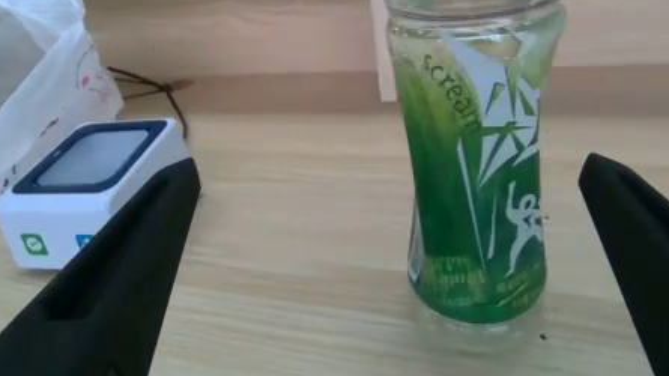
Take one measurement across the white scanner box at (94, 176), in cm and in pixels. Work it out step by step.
True size ≈ 13.9 cm
Opposite edges: (11, 249), (161, 119)
Size in the image = √((161 − 11)² + (249 − 119)²) = 198 px
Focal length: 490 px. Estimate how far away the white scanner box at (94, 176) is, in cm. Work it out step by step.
Distance from the camera = focal length × true size / size in the image = 490 × 13.9 / 198 = 34.4 cm
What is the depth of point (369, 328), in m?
0.274
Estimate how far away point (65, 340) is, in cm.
7.1
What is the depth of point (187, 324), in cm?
29.8
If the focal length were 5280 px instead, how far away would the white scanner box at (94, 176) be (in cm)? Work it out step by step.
Distance from the camera = focal length × true size / size in the image = 5280 × 13.9 / 198 = 370.7 cm
